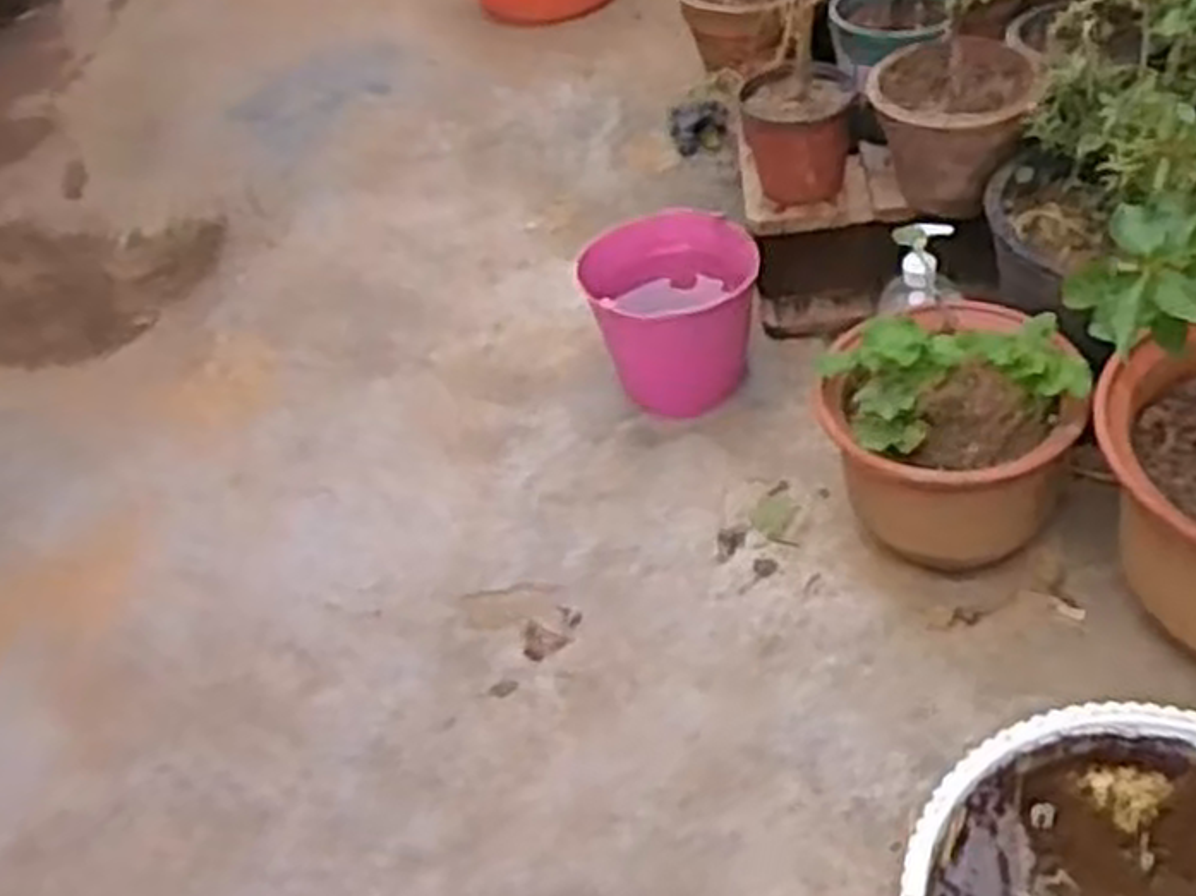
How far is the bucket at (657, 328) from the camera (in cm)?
135.5
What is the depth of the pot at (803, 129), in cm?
132.1
